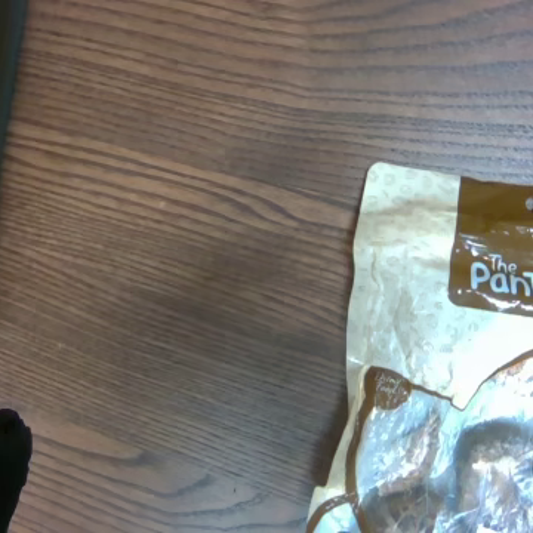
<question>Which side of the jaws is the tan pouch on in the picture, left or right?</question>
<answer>right</answer>
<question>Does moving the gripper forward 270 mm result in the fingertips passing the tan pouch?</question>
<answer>yes</answer>
